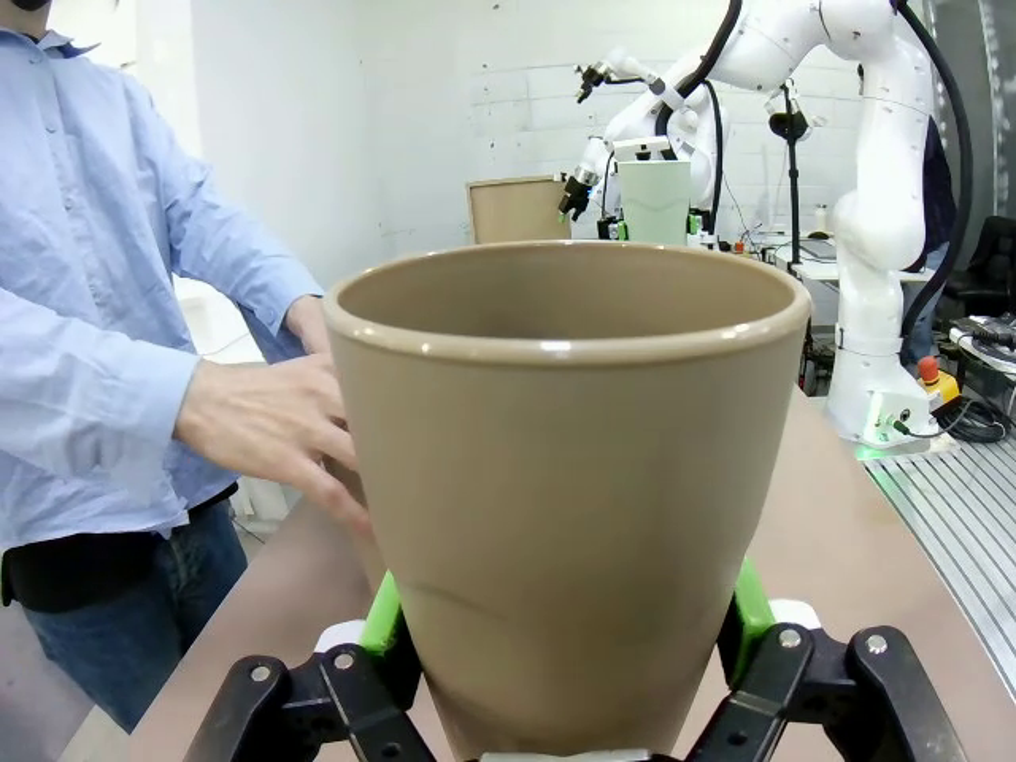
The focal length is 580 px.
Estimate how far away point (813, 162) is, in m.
2.938
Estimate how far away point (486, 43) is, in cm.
302.0
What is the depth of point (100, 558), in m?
0.456
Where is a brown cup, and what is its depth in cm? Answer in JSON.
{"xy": [565, 405], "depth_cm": 5.9}
